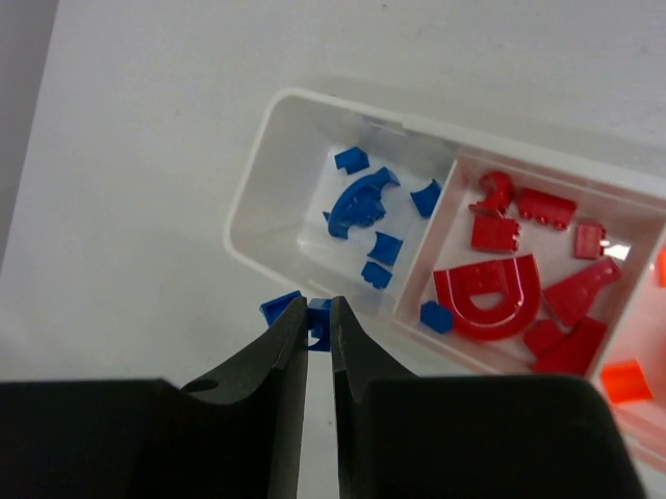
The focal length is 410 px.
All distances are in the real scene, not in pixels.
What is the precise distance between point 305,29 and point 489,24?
0.417 ft

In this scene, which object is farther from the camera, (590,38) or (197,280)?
(197,280)

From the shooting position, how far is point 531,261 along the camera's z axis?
0.197 meters

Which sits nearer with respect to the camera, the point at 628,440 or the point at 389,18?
the point at 628,440

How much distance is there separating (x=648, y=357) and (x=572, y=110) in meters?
0.123

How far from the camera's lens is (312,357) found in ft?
0.884

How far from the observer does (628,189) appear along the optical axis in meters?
0.142

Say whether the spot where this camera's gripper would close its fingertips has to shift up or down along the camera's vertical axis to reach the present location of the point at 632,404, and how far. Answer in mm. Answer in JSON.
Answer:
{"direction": "down", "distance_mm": 49}

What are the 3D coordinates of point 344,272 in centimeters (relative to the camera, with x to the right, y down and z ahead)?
(0.6, 1.3, 26.0)

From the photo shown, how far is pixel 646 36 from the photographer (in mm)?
194

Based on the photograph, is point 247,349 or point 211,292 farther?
point 211,292

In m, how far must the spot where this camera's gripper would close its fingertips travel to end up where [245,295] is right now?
0.163

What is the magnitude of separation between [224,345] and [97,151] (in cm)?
24.6

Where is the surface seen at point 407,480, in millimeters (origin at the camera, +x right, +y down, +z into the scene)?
(5, 16, 29)

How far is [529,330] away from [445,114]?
5.02 inches

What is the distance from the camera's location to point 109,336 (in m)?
0.371

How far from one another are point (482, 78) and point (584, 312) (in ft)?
0.448

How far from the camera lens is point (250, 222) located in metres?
0.242

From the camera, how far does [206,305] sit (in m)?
0.317

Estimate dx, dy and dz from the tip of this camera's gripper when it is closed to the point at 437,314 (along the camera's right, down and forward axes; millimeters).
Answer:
(57, 12, 58)

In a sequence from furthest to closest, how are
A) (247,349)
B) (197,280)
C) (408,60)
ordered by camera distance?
(197,280)
(408,60)
(247,349)

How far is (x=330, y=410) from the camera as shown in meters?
0.260

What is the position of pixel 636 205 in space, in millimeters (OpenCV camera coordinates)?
(112, -18, 151)

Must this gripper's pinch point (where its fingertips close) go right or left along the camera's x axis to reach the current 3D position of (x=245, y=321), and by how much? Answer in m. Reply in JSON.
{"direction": "left", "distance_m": 0.060}

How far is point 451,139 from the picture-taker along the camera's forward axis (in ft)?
0.567

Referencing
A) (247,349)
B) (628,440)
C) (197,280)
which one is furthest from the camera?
(197,280)

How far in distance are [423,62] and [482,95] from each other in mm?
43
